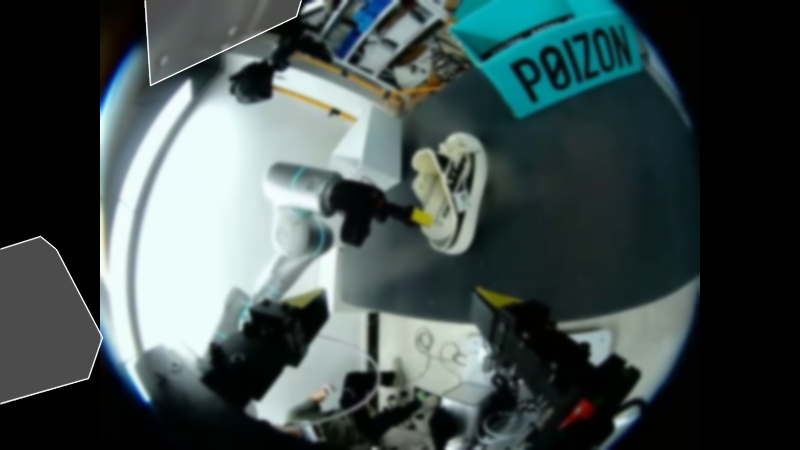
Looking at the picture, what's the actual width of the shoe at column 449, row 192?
Measured across, the shoe at column 449, row 192 comes to 0.131 m.

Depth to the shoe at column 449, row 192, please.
The depth of the shoe at column 449, row 192 is 0.315 m.

